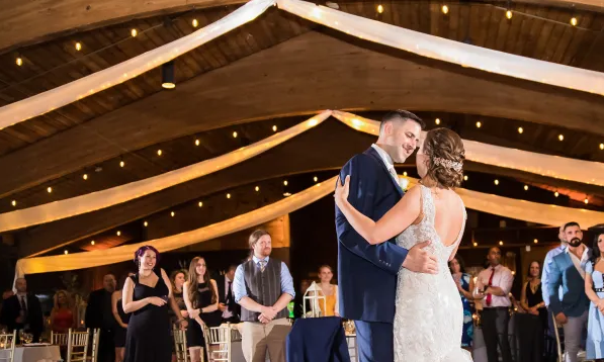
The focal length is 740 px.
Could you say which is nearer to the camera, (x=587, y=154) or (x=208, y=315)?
(x=208, y=315)

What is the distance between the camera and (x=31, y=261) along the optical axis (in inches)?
538

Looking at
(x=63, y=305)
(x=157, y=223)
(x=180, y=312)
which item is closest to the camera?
(x=180, y=312)

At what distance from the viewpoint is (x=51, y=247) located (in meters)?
14.9

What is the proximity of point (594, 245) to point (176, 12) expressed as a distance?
14.6 ft

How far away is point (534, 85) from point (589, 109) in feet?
2.58

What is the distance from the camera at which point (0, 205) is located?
13726 millimetres

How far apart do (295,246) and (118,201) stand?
7.98 meters

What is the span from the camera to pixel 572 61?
29.0ft

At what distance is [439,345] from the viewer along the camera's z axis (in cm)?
265

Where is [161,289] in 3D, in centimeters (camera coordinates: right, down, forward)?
(-124, 97, 675)

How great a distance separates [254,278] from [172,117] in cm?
457

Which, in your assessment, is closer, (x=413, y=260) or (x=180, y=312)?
(x=413, y=260)

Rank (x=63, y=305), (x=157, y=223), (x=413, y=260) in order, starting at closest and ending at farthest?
(x=413, y=260) < (x=63, y=305) < (x=157, y=223)

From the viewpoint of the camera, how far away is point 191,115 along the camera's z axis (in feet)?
32.8

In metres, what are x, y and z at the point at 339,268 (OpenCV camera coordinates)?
(0.15, 0.34, 2.87)

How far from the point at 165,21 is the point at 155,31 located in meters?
0.48

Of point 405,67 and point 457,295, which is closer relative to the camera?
point 457,295

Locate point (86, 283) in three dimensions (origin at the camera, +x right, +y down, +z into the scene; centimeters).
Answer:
(-483, 234, 1730)

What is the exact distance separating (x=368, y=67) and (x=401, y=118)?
6.84 m

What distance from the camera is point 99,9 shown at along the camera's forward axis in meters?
7.32

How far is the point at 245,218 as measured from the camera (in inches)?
497

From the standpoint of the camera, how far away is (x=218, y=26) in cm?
626
